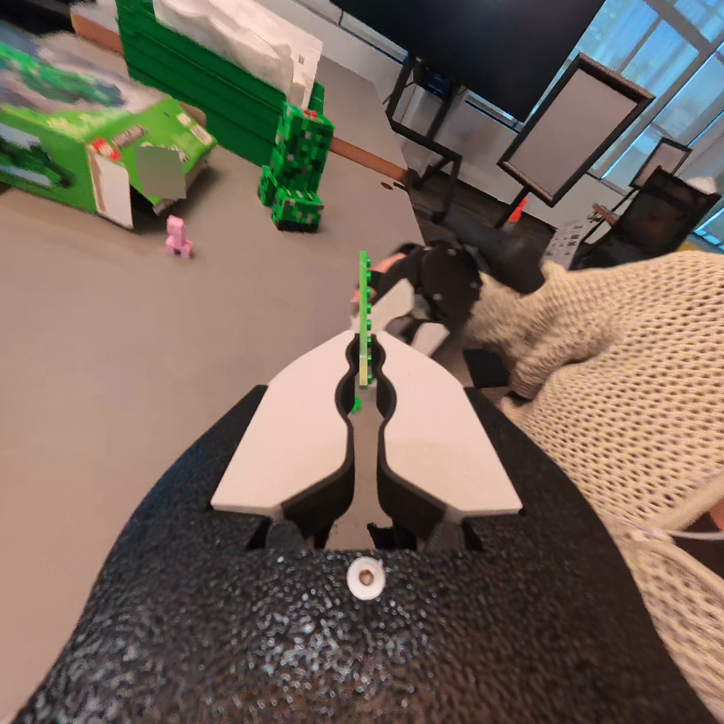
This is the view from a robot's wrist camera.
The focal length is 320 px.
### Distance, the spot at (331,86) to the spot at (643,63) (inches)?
approx 178.2 in

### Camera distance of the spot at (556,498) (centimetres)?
It's about 6.6 cm away.

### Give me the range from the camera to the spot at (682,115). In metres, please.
Roughly 3.790 m.

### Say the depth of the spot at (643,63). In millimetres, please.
Somewhere near 3421 mm.

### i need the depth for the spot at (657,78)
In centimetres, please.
352.4 cm from the camera.

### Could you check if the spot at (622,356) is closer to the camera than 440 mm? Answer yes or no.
Yes

